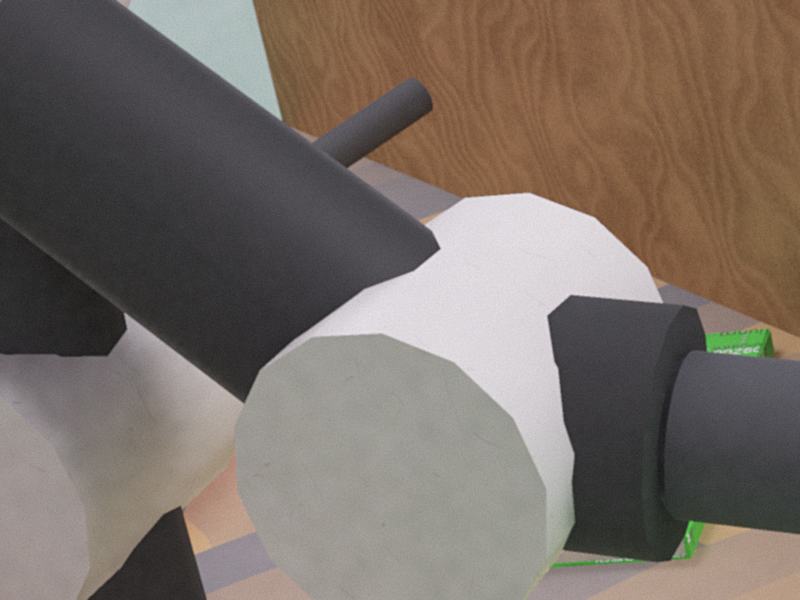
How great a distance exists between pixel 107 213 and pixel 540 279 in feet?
0.45

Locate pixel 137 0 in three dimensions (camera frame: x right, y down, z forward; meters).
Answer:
(-0.343, -0.391, 3.363)

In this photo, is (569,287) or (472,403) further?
(569,287)

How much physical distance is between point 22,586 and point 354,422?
17.1cm

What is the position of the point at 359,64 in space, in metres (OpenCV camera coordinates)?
(-0.026, -0.152, 1.667)

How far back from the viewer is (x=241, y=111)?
0.82m

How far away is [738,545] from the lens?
1061 millimetres

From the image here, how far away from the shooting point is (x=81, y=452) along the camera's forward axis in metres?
0.86

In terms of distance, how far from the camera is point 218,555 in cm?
116.7

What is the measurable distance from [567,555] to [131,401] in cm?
26.2

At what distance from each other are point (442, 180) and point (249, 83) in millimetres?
1875

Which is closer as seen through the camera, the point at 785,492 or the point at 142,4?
the point at 785,492

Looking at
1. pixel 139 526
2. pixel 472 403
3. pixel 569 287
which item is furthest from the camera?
pixel 139 526

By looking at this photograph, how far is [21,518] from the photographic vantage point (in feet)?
2.84

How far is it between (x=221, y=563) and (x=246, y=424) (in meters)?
0.39

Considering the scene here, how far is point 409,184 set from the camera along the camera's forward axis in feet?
5.37

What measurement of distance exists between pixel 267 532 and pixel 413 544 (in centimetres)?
5.0

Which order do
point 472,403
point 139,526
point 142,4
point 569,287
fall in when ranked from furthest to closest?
point 142,4 → point 139,526 → point 569,287 → point 472,403

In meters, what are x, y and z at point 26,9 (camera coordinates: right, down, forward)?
(-0.120, -0.093, 0.825)

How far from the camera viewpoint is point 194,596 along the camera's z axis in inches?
36.72

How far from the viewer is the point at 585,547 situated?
787 mm

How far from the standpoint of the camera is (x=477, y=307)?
0.77 metres
